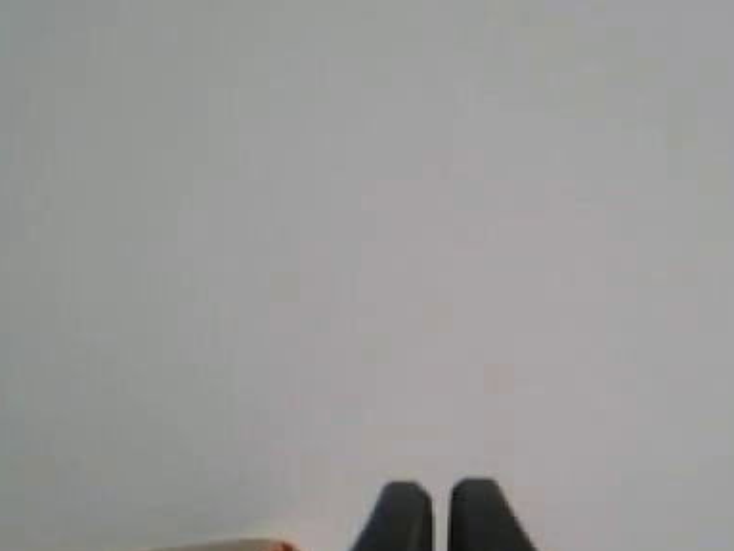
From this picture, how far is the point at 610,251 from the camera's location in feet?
2.140

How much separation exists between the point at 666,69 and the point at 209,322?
356 mm

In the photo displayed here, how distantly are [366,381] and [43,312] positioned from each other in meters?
0.219

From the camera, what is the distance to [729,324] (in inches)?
26.07

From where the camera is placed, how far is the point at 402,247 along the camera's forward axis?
2.127ft

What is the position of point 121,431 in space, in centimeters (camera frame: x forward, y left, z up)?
(66.6, 16.8, -10.7)

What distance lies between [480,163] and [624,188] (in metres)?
0.103

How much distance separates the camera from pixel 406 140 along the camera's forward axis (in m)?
0.636

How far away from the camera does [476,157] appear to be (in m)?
0.639

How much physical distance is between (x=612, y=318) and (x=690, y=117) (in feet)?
0.491

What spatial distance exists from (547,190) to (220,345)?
24.9 cm

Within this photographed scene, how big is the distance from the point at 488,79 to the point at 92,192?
0.271 meters

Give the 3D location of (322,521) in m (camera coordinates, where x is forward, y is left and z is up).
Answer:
(0.681, 0.032, -0.177)

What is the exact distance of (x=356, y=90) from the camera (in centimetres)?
63.0

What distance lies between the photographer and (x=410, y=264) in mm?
651

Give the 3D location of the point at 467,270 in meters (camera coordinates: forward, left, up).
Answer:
(0.652, -0.070, 0.003)

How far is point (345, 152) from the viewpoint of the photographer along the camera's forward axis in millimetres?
637

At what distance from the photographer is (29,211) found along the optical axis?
25.21 inches
